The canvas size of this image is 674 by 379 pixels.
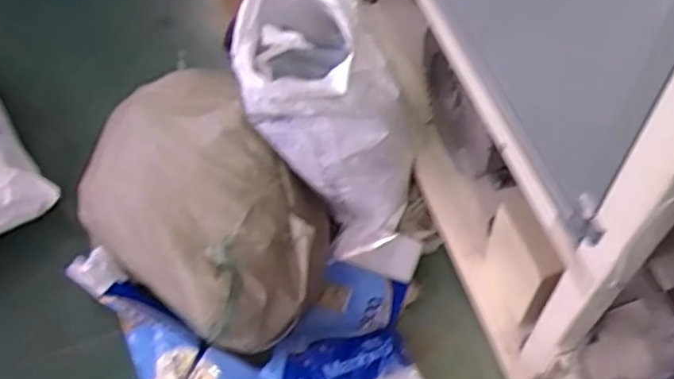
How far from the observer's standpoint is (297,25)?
128.8 cm

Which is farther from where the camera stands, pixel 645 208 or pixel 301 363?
pixel 301 363

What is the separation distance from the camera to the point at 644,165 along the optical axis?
1.796 ft

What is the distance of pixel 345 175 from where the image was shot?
142.1 cm

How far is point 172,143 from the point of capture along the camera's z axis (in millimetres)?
1383

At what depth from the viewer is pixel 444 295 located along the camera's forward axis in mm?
1513

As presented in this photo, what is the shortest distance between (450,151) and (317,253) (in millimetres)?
408

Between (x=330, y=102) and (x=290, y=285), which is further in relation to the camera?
(x=290, y=285)

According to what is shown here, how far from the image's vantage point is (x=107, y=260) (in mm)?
1604

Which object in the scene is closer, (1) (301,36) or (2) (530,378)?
(2) (530,378)

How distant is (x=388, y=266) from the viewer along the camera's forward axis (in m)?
1.515

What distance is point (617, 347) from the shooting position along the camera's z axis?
904mm

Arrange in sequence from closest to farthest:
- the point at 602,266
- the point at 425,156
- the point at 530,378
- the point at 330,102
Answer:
the point at 602,266 → the point at 530,378 → the point at 330,102 → the point at 425,156

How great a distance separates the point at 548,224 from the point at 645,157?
0.856 feet

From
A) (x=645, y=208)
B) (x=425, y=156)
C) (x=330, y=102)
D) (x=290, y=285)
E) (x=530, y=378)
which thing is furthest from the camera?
(x=425, y=156)

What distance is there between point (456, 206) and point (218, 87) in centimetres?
67.1

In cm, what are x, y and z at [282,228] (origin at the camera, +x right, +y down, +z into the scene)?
(-12.1, 9.1, 135.6)

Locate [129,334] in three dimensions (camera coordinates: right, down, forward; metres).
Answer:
(-0.507, 0.364, 1.507)

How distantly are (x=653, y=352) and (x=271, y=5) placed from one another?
38.80 inches

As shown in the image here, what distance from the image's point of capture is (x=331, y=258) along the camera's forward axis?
155.0 centimetres

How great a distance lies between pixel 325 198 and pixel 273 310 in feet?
1.002

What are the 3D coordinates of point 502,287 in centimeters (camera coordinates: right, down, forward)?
(36.9, 21.8, 125.2)

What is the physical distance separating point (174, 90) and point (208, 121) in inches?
4.19
